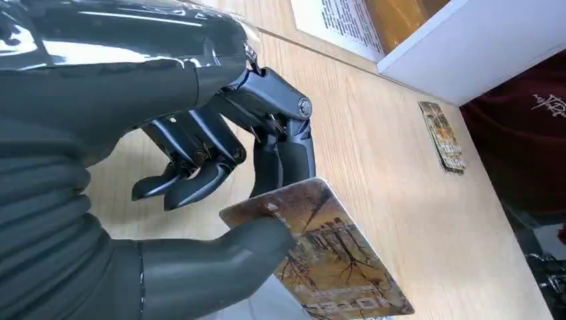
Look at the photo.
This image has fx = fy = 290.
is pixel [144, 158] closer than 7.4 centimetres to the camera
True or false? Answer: False.
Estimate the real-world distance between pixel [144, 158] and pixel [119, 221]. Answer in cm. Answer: 4.1
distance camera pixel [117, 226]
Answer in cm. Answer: 15.4
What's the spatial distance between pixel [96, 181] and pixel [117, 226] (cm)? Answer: 2.8
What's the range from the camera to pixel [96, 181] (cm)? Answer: 15.8
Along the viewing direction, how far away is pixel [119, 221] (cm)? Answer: 15.5
